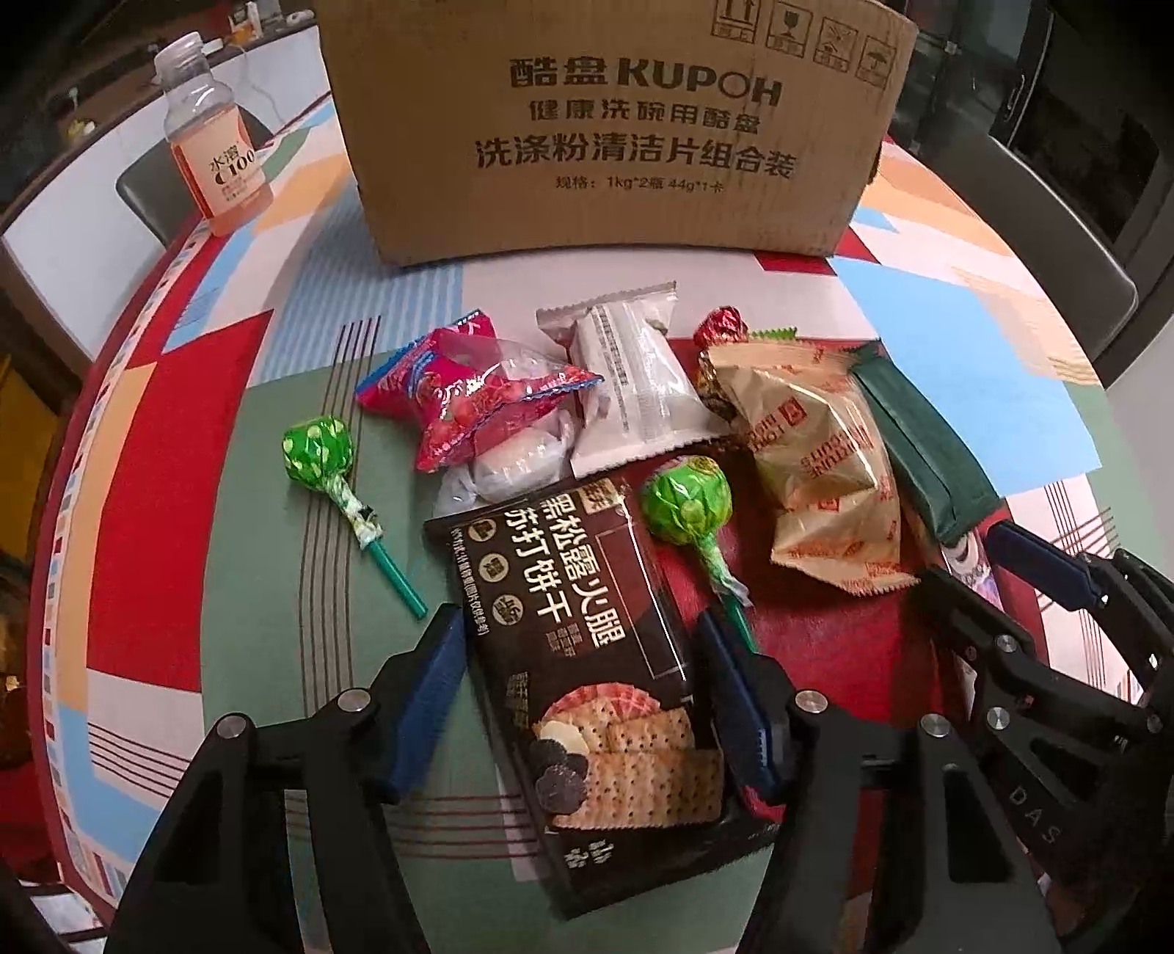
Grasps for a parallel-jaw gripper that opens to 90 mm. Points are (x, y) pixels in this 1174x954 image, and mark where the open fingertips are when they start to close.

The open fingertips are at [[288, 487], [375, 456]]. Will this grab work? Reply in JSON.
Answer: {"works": true}

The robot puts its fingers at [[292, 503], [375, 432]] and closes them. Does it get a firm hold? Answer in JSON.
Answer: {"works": true}

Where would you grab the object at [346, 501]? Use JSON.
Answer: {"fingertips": [[278, 489], [387, 462]]}

